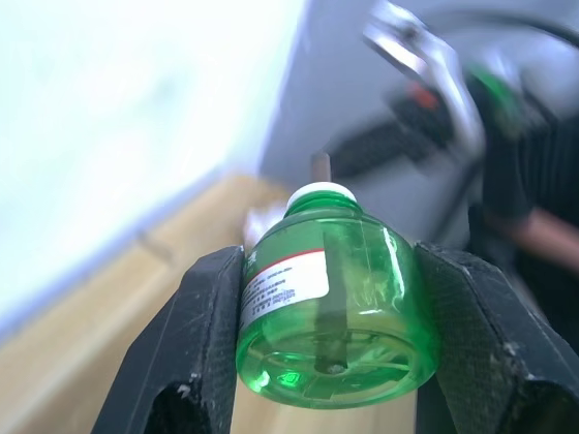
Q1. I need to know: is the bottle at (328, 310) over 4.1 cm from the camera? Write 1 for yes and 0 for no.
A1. 1

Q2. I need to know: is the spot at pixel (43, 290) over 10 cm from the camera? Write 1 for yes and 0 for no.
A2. 1

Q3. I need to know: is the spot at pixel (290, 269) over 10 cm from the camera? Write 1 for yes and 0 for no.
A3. 0

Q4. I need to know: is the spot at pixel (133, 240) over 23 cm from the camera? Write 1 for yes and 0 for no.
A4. 1

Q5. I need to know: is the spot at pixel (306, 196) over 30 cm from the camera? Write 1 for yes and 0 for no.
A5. 0

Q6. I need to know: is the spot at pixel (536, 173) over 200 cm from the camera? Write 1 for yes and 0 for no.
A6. 0

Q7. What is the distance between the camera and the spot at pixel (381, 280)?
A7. About 7.7 cm from the camera.

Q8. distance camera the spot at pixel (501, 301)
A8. 6.6 cm.

